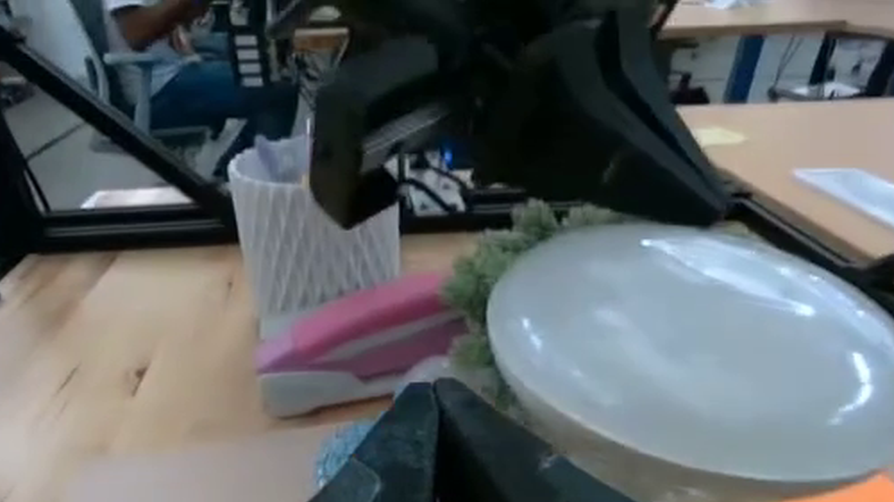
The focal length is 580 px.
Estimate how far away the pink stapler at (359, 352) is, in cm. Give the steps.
Real size ≈ 6.5 cm
Endpoints: (341, 299), (375, 397)
Size in pixels = √((375 - 341)² + (397 - 299)²) = 104 px
Distance from the camera = focal length · real size / size in pixels = 580 · 6.5 / 104 = 36.2 cm
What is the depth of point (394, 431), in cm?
8.2
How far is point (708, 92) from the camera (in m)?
2.843
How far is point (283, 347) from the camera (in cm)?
34.3
